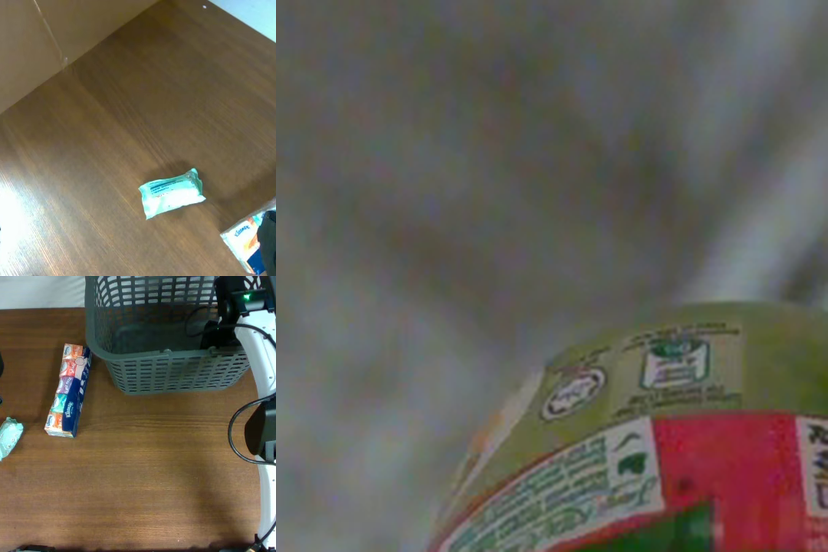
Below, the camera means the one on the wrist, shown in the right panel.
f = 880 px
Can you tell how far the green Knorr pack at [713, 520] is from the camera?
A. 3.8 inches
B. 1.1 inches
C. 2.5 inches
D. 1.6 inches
C.

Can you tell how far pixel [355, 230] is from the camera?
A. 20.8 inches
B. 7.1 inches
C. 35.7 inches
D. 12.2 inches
B.

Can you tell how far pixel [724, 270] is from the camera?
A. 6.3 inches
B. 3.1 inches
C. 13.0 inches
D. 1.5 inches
A.

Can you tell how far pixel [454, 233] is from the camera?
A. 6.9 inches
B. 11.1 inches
A.

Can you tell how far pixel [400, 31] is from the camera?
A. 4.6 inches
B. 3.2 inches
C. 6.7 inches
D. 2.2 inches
C.

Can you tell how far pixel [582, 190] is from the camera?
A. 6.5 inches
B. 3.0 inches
A.

